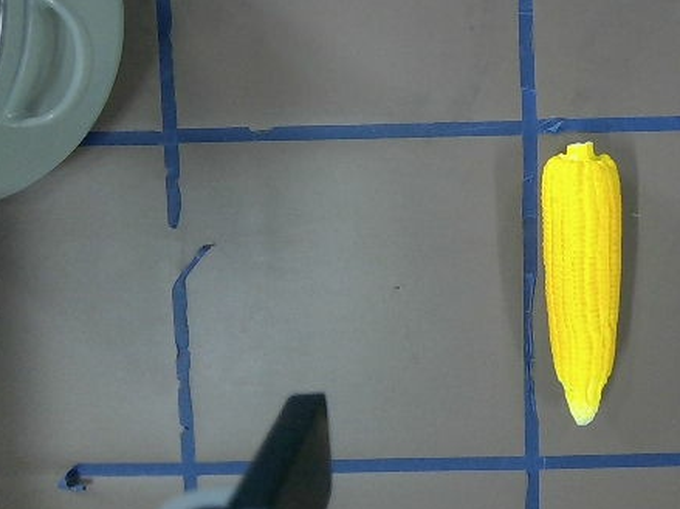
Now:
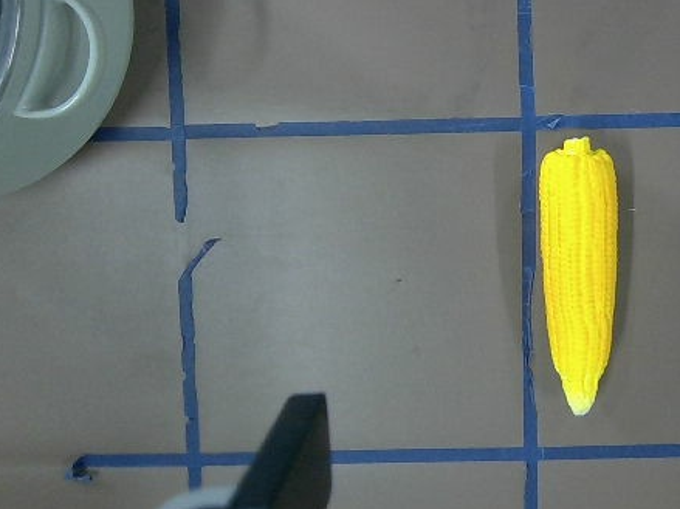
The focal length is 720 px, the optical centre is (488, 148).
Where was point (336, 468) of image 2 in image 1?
[336, 477]
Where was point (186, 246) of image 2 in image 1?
[180, 253]
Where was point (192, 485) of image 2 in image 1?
[189, 489]
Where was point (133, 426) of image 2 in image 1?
[128, 435]
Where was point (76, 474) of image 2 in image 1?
[70, 483]
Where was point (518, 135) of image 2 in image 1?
[518, 139]
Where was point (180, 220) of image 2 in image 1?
[173, 226]
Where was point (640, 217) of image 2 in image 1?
[644, 222]
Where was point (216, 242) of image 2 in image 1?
[209, 248]
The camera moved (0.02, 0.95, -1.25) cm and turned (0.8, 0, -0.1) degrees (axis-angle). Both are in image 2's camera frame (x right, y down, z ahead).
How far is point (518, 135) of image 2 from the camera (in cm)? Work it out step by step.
Same point in image 1: (518, 139)
Lens distortion: small
Corrected for the turn = (518, 139) rotated by (-0.8, 0, 0.1) degrees = (518, 149)
Disparity in y = 149 − 135 = 14 px
Pixels from centre = 149 − 148 = 1 px
Depth = (focal length × move down − pixels from centre × move ahead) ÷ disparity = (720 × 0.95 − 1 × (-1.25)) ÷ 14 = (684 − (-1.25)) ÷ 14 = 685.25 ÷ 14 = 48.9 cm
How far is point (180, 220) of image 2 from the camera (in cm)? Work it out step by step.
Same point in image 1: (173, 226)
Lens distortion: small
Corrected for the turn = (173, 226) rotated by (-0.8, 0, 0.1) degrees = (172, 236)
Disparity in y = 236 − 220 = 16 px
Pixels from centre = 236 − 148 = 88 px
Depth = (focal length × move down − pixels from centre × move ahead) ÷ disparity = (720 × 0.95 − 88 × (-1.25)) ÷ 16 = (684 − (-110)) ÷ 16 = 794 ÷ 16 = 49.6 cm
